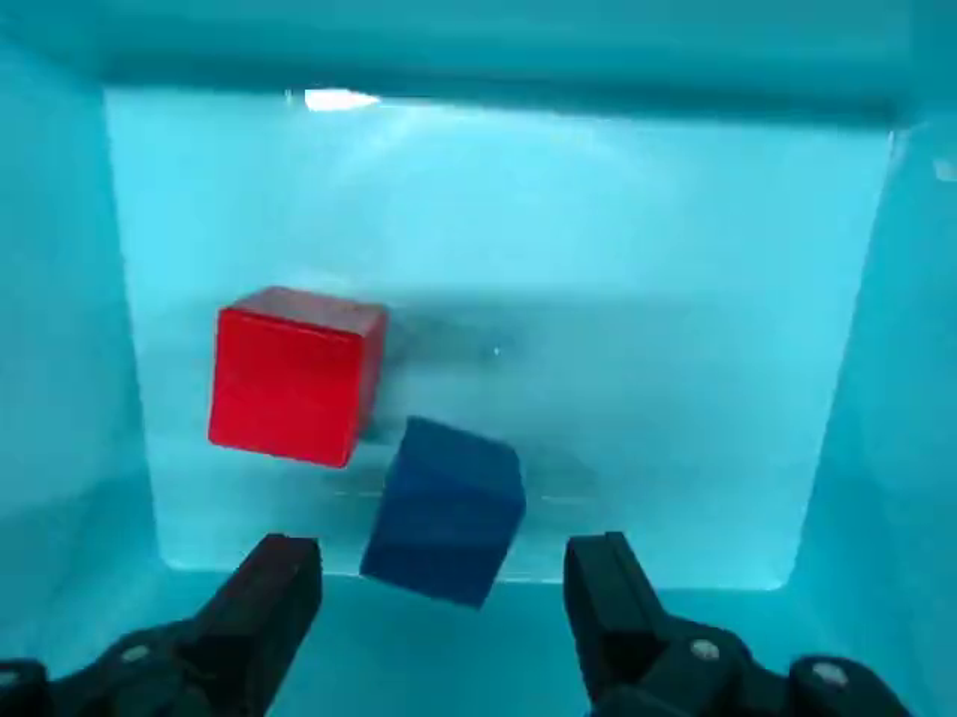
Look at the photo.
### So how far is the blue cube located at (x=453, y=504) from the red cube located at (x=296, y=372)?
Approximately 7.1cm

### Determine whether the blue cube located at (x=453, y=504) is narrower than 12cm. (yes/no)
Yes

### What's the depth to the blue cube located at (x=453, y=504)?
Approximately 20.6cm

